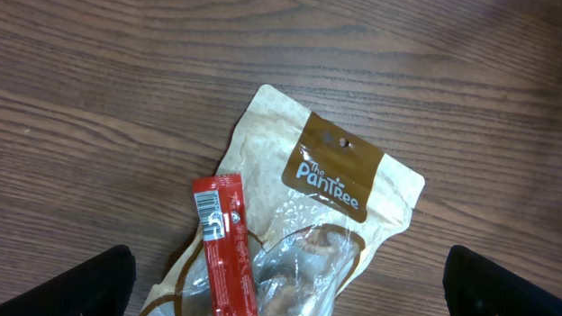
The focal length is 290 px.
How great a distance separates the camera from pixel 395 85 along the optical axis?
238 millimetres

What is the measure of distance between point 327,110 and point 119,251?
7.06 inches

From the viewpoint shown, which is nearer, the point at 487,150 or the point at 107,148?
the point at 107,148

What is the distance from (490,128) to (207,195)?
0.796 feet

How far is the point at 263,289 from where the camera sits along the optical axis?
205mm

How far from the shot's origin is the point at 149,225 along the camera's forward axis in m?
0.216

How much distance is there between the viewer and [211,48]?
21.8 cm

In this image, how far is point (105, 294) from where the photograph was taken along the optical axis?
0.079m

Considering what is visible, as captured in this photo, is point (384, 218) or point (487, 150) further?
point (487, 150)

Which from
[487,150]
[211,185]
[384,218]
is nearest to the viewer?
[211,185]

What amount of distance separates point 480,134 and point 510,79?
56 mm

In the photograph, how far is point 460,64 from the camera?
244mm

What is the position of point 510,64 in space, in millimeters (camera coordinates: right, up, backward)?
(200, 82, -250)

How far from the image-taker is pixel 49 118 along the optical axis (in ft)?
0.674

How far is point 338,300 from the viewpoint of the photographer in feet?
0.778

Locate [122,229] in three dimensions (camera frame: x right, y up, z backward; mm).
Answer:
(-116, -52, -214)

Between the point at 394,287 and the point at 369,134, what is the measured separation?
0.130 metres

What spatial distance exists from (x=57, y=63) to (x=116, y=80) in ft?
0.133

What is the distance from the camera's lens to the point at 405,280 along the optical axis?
244mm

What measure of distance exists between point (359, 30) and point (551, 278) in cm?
28.4

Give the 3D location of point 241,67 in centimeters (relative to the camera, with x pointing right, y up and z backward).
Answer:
(-2.9, 6.8, -22.1)

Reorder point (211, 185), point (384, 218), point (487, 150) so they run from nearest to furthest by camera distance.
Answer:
point (211, 185)
point (384, 218)
point (487, 150)
